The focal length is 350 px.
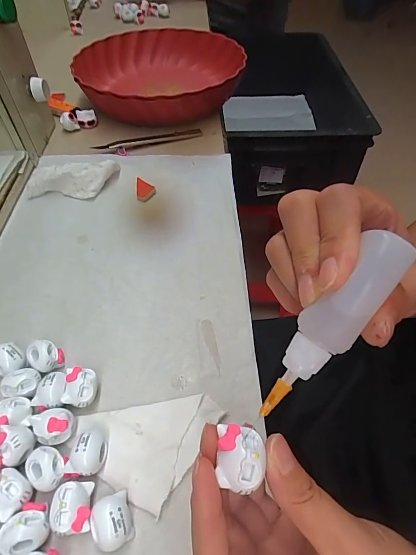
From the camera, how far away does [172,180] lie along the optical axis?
1.321 ft

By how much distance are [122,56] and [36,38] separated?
12.23 inches

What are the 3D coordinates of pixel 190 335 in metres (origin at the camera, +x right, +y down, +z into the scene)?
(-0.014, 0.046, 0.282)

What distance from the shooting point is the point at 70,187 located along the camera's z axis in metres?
0.385

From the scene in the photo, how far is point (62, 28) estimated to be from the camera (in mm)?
665

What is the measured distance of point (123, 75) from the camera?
56.0 cm

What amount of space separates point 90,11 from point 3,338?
2.755ft

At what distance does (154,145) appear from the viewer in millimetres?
451

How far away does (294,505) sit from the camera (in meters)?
0.143

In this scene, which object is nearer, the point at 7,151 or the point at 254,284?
the point at 7,151

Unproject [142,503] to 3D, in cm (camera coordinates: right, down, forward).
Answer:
(-3.9, 13.5, 20.9)

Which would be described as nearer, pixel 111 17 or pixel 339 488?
pixel 339 488

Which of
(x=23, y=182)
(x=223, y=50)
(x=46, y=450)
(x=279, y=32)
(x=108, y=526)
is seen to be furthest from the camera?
(x=279, y=32)

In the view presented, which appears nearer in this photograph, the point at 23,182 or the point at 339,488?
the point at 339,488

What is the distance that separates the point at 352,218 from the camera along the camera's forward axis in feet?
0.455

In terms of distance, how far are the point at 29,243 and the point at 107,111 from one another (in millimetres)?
231

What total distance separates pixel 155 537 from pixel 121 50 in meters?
0.615

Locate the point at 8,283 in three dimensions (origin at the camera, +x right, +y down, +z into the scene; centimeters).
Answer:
(-18.0, 0.6, 31.5)

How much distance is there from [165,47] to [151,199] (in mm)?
314

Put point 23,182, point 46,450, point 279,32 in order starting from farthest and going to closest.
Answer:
1. point 279,32
2. point 23,182
3. point 46,450

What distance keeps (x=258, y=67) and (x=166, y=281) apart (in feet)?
2.653

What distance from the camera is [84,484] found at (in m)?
0.208

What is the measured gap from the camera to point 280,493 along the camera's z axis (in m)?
0.145
